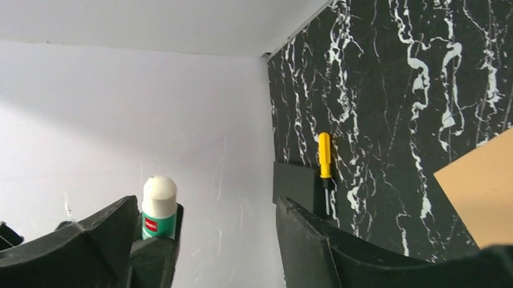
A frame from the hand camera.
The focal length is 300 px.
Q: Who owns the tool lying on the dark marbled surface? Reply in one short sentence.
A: The photo can't tell me who owns it.
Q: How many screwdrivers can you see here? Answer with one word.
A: One
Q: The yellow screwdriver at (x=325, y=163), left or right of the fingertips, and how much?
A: Looks like 8 in right.
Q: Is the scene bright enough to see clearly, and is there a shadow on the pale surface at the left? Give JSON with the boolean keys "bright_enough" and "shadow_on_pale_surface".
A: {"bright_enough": true, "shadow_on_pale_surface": true}
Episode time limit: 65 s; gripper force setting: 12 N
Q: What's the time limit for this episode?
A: 65 s
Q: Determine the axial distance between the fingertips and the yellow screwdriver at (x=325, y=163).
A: 11 in along the approach axis.
